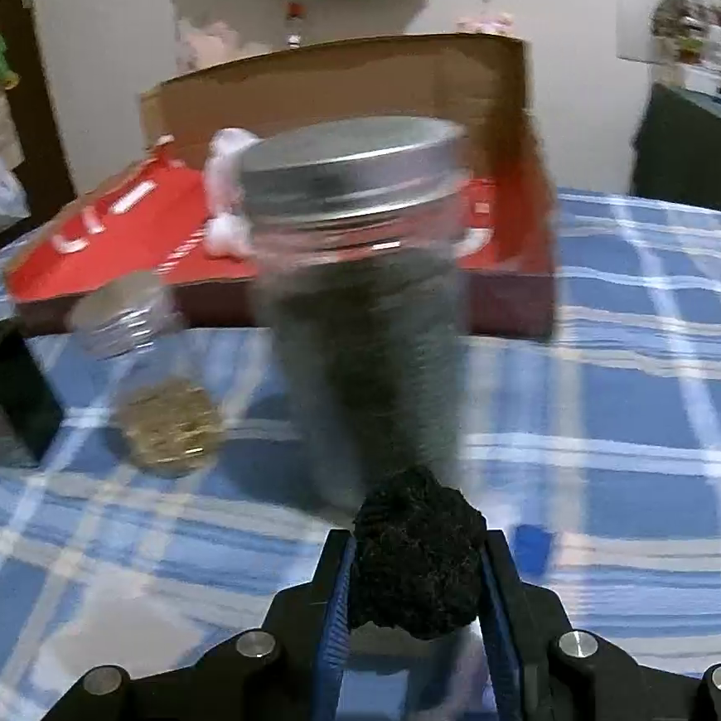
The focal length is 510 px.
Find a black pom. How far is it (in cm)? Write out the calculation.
Location: (418, 532)
Opposite edges: (356, 547), (479, 558)
Size in the image = √((479 - 356)² + (558 - 547)²) = 123 px
True size ≈ 2.6 cm
Depth = focal length × true size / size in the image = 510 × 2.6 / 123 = 10.8 cm
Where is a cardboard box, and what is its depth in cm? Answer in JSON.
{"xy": [468, 79], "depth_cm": 37.4}
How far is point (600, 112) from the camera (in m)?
1.100
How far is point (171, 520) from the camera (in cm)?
18.6
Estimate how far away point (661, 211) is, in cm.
38.5
